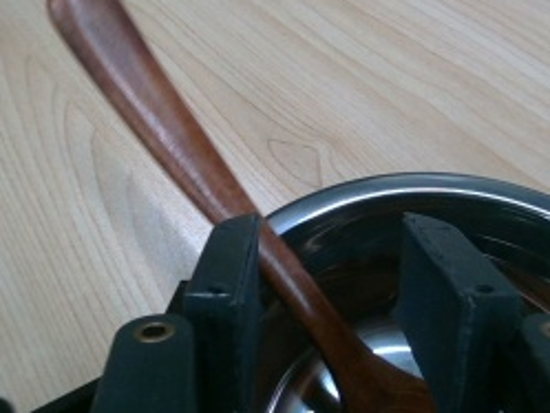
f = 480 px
Question: Let me know the depth of the point at (107, 182).
Answer: 7.5 in

Question: Does the camera see the point at (464, 330) at a greater distance than the point at (336, 272)?
Answer: nope

Question: what depth is the point at (160, 297) at
Answer: 6.4 in

Question: distance camera the point at (484, 400)
Answer: 2.9 in

